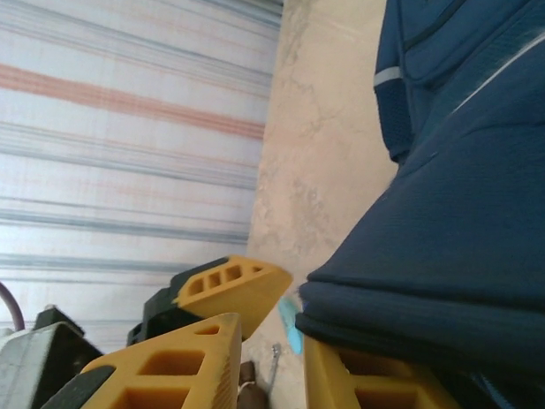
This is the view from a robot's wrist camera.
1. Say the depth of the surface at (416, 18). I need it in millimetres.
~229 mm
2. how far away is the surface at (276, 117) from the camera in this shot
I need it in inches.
~24.0 in
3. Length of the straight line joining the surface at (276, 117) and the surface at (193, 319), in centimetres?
~47.7 cm
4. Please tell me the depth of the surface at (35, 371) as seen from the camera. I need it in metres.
~0.116 m
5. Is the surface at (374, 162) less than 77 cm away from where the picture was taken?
Yes
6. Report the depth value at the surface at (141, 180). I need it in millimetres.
~637 mm
